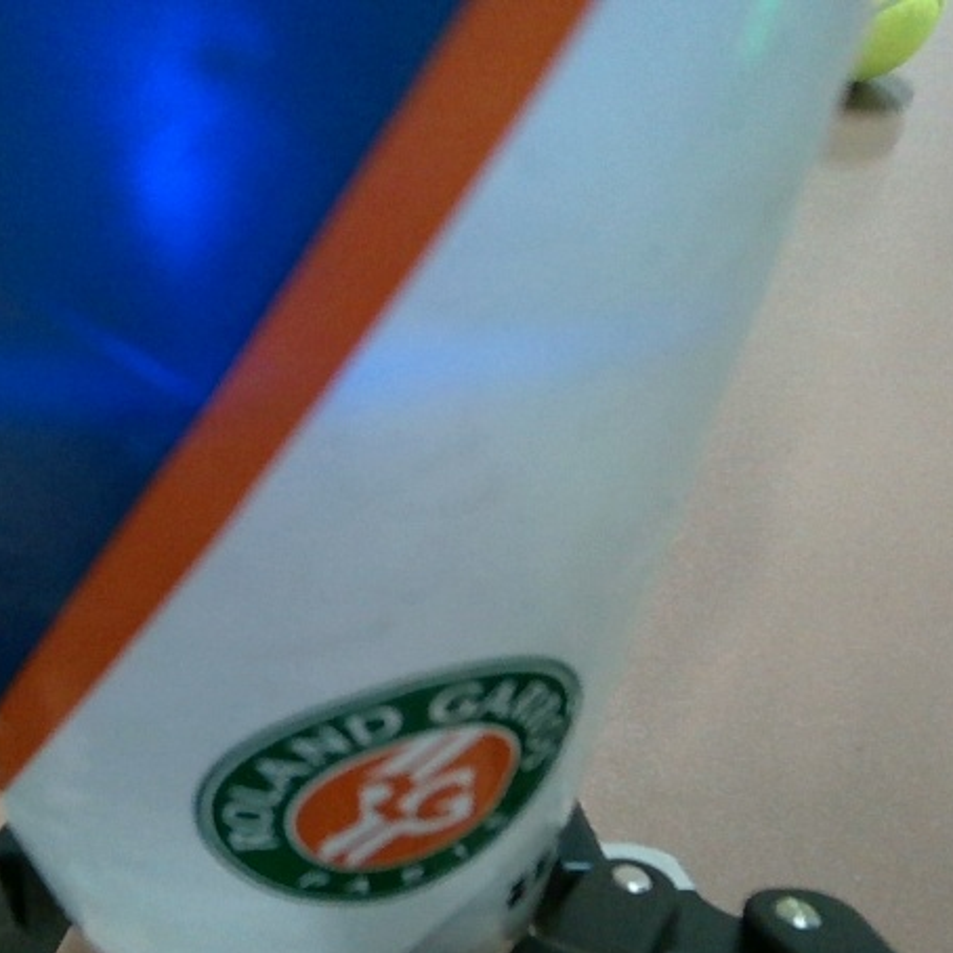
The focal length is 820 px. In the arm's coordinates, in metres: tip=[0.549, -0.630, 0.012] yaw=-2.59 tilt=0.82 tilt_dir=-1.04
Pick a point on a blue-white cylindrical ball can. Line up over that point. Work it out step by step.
Blue-white cylindrical ball can: at (380, 483)
Spot straight below the gripper: (316, 840)
Offset right in the image ≈ 0.009 m
Offset up in the image ≈ -0.027 m (as if seen from straight overhead; perspective puts the point's pixel above the landing spot)
Image right, in the arm's axes = (cos(yaw), sin(yaw)) = (cos(-2.59), sin(-2.59)) = (-0.852, -0.524)
Image up, in the arm's axes = (-sin(yaw), cos(yaw)) = (0.524, -0.852)
Move = offset right × image right + offset up × image up = 0.009 × (-0.852, -0.524) + (-0.027) × (0.524, -0.852) = (-0.022, 0.018) m
Target = tip + move = (0.549, -0.630) + (-0.022, 0.018) = (0.527, -0.612) m
Distance to move = √((-0.022)² + 0.018²) = 0.028 m
Lined up before the move (within 0.02 m)? 0.028 ≥ 0.02, so no
